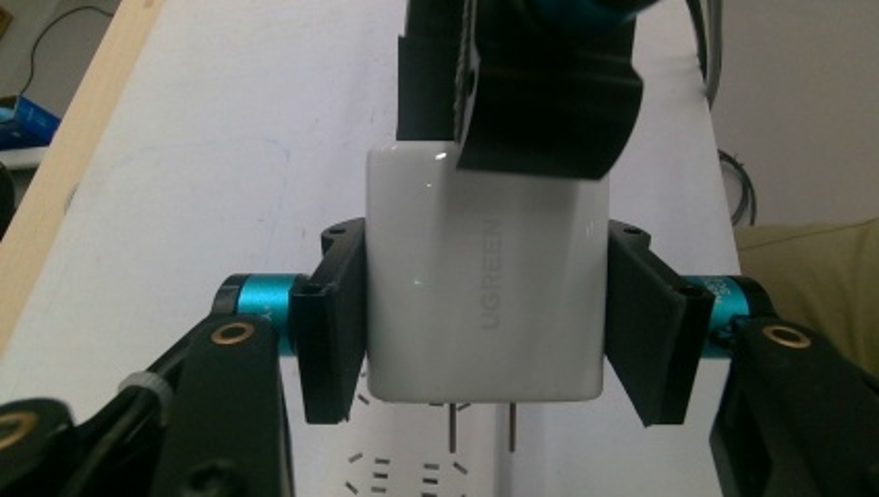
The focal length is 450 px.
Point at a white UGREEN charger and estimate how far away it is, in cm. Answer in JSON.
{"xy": [486, 241], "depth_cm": 9.2}
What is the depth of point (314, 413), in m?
0.083
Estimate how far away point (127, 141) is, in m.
0.405
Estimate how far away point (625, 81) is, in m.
0.084
